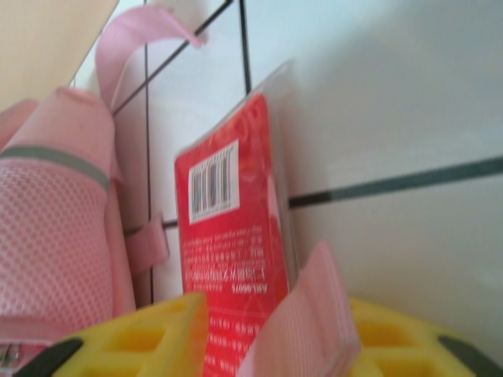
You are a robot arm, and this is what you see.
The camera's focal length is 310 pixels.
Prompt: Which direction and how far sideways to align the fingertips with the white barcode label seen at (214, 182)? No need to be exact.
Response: Left by 2 centimetres.

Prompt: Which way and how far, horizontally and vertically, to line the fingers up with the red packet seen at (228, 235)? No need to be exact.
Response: Left by 1 centimetre / up by 0 centimetres.

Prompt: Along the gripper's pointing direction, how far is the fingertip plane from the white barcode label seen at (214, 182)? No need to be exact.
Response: 5 centimetres.

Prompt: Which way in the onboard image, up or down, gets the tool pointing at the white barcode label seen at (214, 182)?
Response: Up.

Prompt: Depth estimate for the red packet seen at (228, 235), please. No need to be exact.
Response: 12 centimetres.

